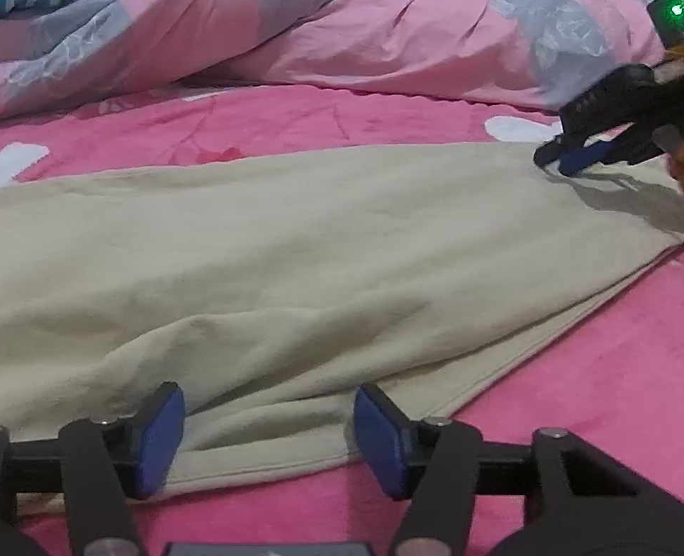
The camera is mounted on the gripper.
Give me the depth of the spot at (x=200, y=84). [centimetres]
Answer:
In camera coordinates, the spot at (x=200, y=84) has a depth of 55 centimetres.
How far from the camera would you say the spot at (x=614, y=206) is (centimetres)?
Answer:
The spot at (x=614, y=206) sits 32 centimetres from the camera.
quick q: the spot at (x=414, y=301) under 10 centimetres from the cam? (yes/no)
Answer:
No
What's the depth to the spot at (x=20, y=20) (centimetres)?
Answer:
Along the camera's viewing axis, the spot at (x=20, y=20) is 39 centimetres out.
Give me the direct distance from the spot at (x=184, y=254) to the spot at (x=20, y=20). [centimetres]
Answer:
The 3D distance between the spot at (x=184, y=254) and the spot at (x=20, y=20) comes to 37 centimetres.
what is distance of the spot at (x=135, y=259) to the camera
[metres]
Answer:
From where the picture was taken, the spot at (x=135, y=259) is about 0.22 metres away.
